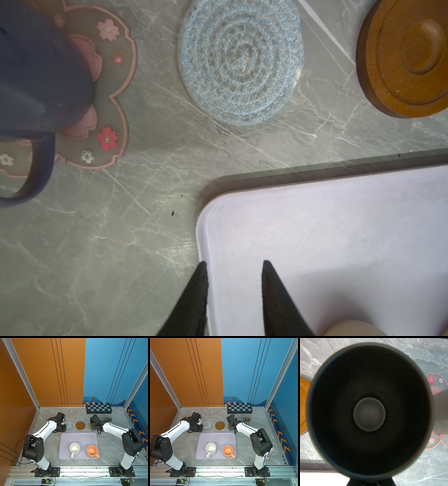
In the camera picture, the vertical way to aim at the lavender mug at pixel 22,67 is up.
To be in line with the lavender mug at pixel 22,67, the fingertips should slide 103 millimetres to the left.
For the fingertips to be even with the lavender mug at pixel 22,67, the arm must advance 43 millimetres.
